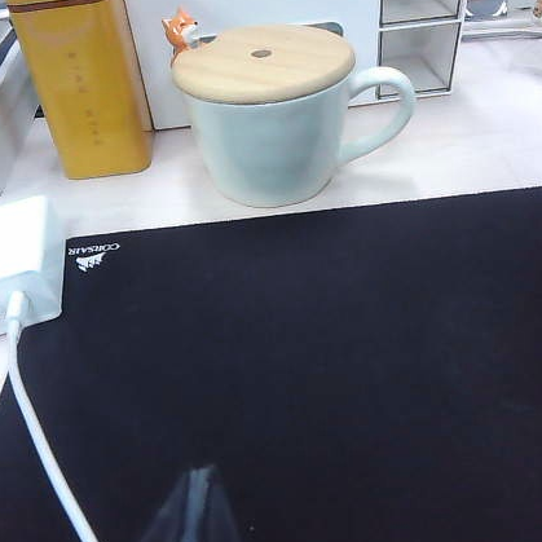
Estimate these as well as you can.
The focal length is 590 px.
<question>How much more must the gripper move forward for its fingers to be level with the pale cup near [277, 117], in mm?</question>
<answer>236 mm</answer>
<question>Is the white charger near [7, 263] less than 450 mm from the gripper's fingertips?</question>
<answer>yes</answer>
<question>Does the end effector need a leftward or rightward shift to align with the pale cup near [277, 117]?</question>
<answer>right</answer>
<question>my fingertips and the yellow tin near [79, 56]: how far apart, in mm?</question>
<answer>305 mm</answer>
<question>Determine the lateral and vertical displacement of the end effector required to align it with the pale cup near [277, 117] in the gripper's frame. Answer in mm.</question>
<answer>right by 17 mm, down by 26 mm</answer>
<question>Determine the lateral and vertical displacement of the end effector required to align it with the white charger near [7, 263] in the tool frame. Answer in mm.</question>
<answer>left by 114 mm, down by 79 mm</answer>
